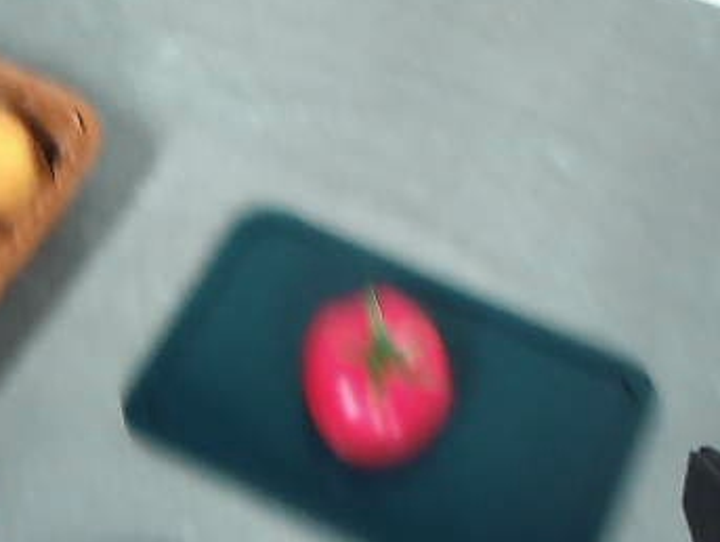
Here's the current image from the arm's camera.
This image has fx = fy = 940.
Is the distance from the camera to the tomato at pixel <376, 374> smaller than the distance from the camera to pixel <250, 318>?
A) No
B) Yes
B) Yes
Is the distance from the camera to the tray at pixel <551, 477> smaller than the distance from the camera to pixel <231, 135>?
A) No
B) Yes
B) Yes
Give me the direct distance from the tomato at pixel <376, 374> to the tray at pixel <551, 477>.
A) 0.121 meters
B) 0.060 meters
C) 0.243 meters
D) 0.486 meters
A) 0.121 meters
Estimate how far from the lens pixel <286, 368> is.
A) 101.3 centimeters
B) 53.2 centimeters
B) 53.2 centimeters
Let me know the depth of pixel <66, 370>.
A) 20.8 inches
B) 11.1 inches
A) 20.8 inches
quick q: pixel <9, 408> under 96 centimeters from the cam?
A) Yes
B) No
A) Yes
